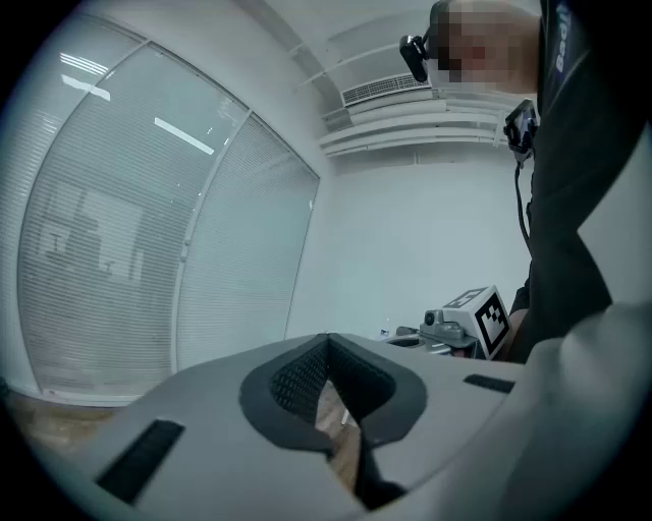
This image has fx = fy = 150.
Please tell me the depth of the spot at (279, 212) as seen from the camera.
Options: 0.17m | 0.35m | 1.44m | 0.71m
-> 1.44m
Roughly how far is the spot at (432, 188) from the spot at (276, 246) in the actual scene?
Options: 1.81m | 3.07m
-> 1.81m
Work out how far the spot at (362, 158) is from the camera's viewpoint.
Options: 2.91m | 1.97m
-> 1.97m
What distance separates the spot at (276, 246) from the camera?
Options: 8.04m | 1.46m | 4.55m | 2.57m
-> 1.46m
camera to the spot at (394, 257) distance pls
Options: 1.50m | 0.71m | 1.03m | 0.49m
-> 1.50m
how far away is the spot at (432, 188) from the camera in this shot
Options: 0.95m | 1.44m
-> 1.44m
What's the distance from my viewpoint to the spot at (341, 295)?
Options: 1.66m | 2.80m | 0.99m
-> 1.66m
